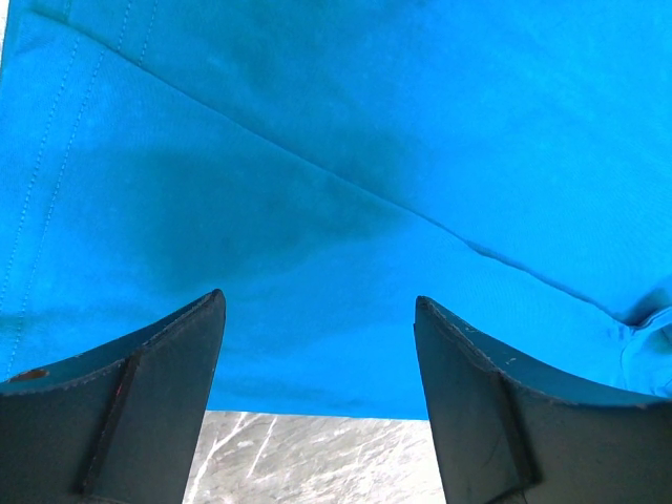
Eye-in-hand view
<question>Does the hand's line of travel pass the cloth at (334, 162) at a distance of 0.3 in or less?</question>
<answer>No.</answer>
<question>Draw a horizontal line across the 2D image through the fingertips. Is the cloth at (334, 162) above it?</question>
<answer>Yes.</answer>
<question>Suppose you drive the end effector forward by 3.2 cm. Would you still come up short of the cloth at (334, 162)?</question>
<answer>Yes.</answer>
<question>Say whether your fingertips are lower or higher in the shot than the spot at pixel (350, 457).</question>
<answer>Higher.</answer>
